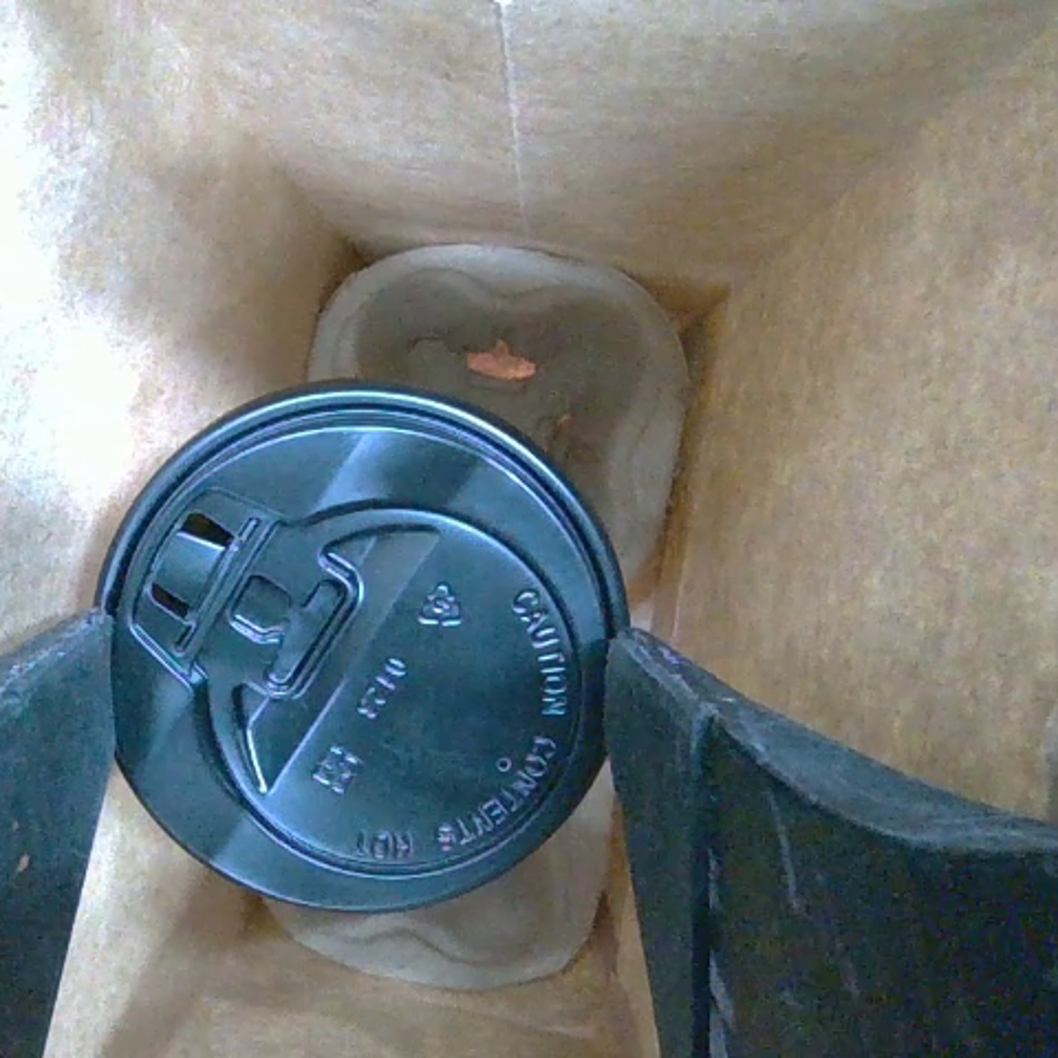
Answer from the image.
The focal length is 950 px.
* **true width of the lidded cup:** 3 inches
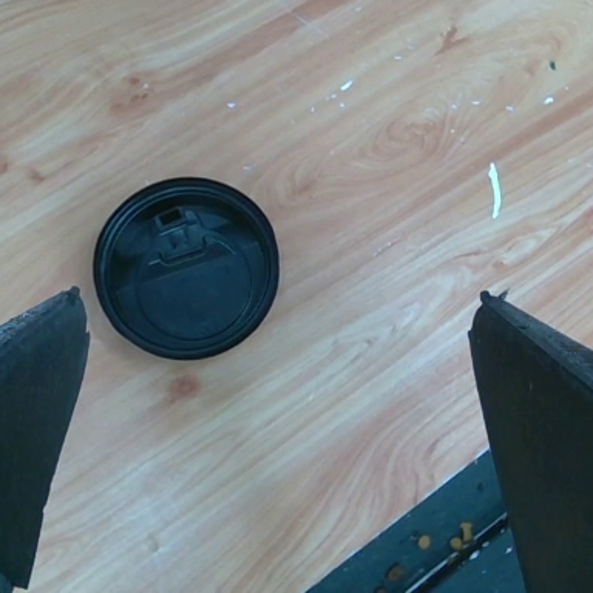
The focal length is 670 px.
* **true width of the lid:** 4 inches
